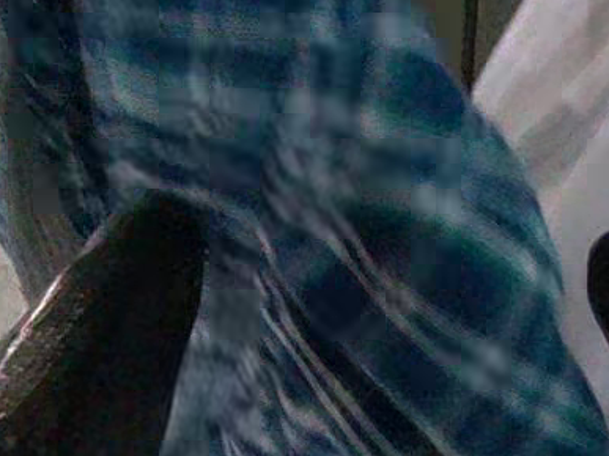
- what is distance between the surface at (351, 200) and the surface at (107, 261)
Use centimeters. Return JSON.
- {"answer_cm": 3.0}
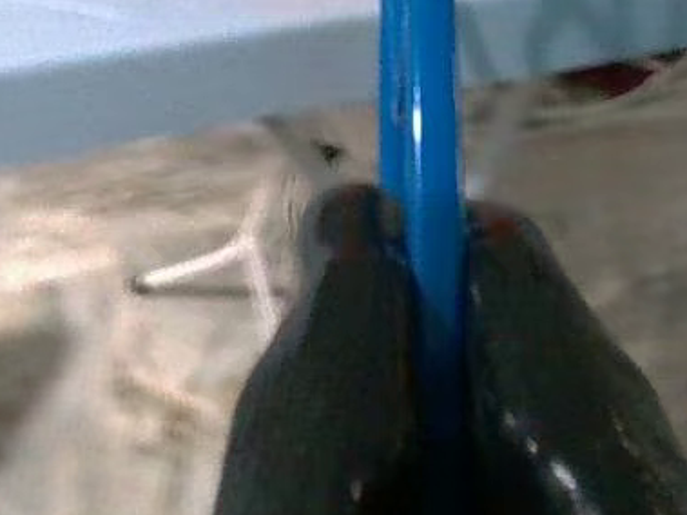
- what is distance between the surface at (93, 113) and the surface at (477, 434)
Use centimeters. Return JSON.
- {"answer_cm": 26.2}
